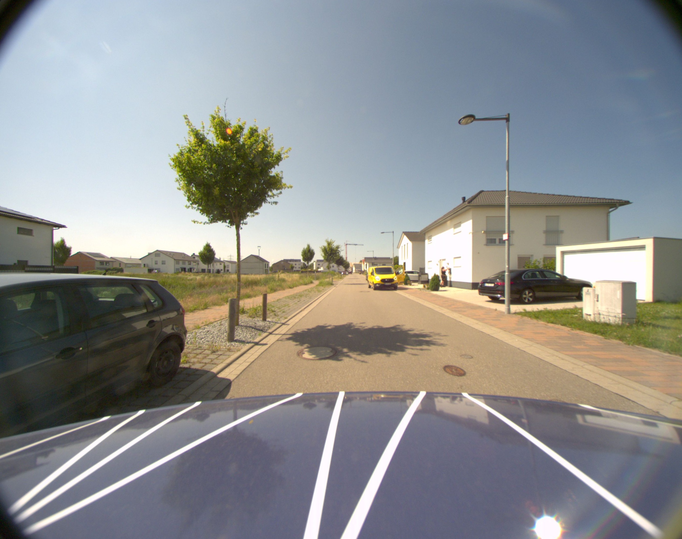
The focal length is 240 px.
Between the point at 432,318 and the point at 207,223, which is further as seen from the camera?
the point at 432,318

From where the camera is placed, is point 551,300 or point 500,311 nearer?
point 500,311

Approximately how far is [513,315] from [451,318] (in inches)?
85.0

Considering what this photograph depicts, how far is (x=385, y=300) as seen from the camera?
1334 centimetres

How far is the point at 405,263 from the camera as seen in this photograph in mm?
37945

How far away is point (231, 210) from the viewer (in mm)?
5920

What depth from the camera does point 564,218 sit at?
634 inches

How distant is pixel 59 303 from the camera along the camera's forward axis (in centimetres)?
219

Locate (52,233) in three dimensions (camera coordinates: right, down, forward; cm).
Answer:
(-2990, -404, 2473)

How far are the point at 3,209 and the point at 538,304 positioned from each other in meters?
40.7

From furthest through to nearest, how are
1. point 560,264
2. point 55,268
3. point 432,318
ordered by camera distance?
point 55,268, point 560,264, point 432,318

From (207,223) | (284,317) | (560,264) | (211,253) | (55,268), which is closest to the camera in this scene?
(207,223)

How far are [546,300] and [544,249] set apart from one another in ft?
27.9

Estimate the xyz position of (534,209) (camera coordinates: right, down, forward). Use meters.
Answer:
(12.98, -4.24, 16.20)

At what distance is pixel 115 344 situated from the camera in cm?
248

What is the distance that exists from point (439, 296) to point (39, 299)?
49.5 ft

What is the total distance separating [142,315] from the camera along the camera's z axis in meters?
2.96

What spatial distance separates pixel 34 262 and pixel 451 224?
127 ft

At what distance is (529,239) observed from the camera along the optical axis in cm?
1626

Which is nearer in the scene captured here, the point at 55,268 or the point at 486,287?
the point at 486,287

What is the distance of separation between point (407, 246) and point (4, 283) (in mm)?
37885

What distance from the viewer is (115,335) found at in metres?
2.87

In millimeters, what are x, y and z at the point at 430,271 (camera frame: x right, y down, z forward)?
(9355, -50, 25325)
